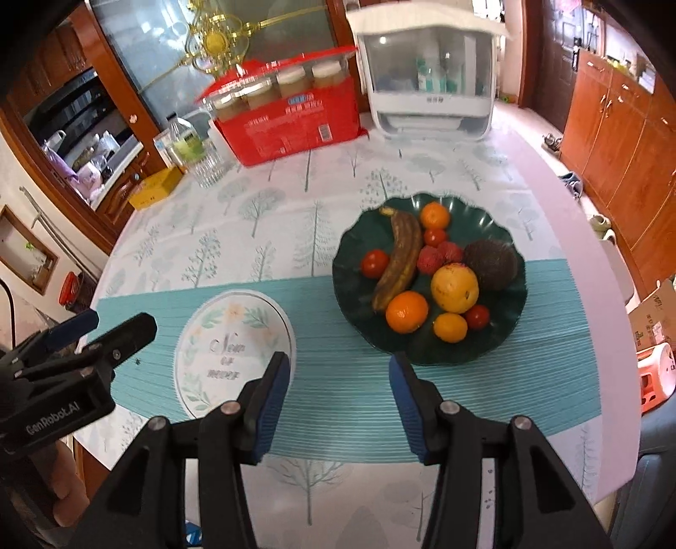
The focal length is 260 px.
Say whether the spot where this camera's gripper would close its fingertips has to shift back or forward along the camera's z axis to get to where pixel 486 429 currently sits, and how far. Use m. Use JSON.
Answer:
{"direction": "back", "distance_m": 0.062}

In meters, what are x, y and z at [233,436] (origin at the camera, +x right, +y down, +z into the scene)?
(-0.033, 0.045, 0.066)

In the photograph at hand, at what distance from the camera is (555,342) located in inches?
8.97

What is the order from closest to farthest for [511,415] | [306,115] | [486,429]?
[486,429] < [511,415] < [306,115]

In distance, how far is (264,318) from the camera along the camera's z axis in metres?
0.328

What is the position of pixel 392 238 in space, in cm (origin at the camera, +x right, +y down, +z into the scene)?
(7.0, -6.8, 32.8)

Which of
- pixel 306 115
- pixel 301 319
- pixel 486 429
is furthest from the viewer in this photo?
pixel 306 115

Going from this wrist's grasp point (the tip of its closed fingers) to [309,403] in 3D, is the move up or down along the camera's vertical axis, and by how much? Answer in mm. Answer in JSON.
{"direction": "down", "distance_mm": 89}

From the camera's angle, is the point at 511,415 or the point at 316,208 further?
the point at 316,208

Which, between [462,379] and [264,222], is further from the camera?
[264,222]

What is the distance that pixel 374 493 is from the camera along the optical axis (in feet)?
0.667

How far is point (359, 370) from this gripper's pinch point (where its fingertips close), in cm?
15.4

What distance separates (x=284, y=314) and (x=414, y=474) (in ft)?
0.806

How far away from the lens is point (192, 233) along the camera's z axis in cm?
45.8

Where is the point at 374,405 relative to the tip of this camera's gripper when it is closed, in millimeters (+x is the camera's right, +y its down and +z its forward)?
(36, 84, 122)

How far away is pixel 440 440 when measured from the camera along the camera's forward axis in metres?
0.066

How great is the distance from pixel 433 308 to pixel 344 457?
7.49 inches

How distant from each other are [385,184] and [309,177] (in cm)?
14.7

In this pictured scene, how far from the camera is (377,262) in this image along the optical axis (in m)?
0.298

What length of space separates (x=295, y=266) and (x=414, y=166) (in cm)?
27.9

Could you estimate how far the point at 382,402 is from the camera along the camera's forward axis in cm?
25.1

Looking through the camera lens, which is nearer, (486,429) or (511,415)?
(486,429)

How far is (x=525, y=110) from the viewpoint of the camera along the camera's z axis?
1.788 meters

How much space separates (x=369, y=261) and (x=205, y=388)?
0.272 m

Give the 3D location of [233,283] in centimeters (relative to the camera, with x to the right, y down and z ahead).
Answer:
(-16.0, -1.1, 36.8)

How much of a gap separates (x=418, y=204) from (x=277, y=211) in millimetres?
236

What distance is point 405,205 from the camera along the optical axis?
34.0 cm
